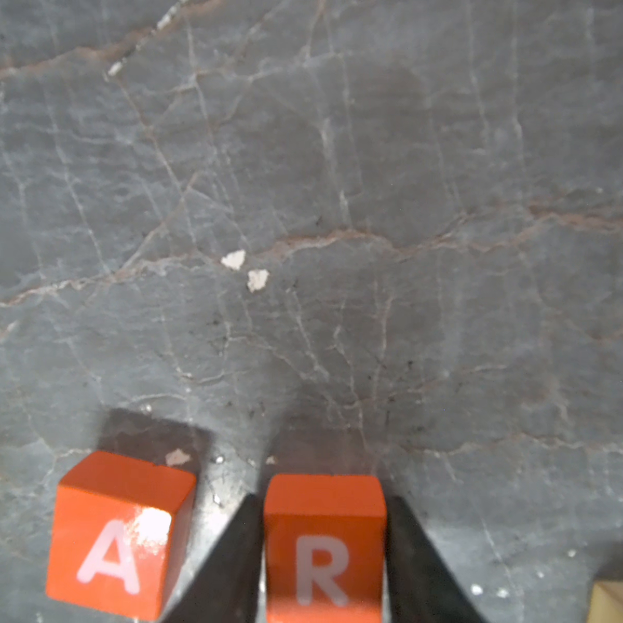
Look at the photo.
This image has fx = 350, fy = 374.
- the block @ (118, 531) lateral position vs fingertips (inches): left: 2.0
